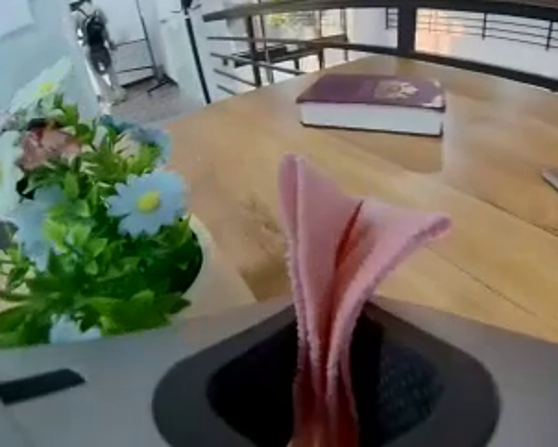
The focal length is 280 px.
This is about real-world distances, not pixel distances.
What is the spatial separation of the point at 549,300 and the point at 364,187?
0.655 feet

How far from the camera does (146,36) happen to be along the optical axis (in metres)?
3.334

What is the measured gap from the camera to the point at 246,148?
39.5 centimetres

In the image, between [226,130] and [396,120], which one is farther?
[226,130]

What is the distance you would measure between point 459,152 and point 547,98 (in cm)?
34.4

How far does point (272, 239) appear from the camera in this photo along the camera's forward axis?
0.857ft

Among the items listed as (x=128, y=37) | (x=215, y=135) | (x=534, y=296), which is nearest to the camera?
(x=534, y=296)

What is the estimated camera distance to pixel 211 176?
35.9cm

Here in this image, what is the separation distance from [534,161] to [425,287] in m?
0.242

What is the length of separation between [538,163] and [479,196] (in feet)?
0.394

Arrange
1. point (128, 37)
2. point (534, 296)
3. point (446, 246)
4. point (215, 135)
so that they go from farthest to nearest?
point (128, 37) → point (215, 135) → point (446, 246) → point (534, 296)

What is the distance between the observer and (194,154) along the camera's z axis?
41.5 centimetres

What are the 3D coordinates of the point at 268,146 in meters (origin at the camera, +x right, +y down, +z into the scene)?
(-0.016, -0.107, 0.389)

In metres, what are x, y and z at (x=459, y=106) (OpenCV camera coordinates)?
(0.307, -0.194, 0.385)

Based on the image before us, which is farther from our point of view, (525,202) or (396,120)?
(396,120)

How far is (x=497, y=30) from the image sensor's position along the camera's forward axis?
3.354 metres

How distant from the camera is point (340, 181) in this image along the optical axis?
0.301 m

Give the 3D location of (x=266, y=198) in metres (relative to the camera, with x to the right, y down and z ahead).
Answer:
(-0.013, -0.026, 0.305)

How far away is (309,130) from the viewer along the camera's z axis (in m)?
0.405

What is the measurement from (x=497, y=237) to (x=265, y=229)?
0.701 feet

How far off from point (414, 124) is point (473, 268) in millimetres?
229

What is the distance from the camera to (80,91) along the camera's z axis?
1878 millimetres

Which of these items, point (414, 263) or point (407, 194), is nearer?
point (414, 263)
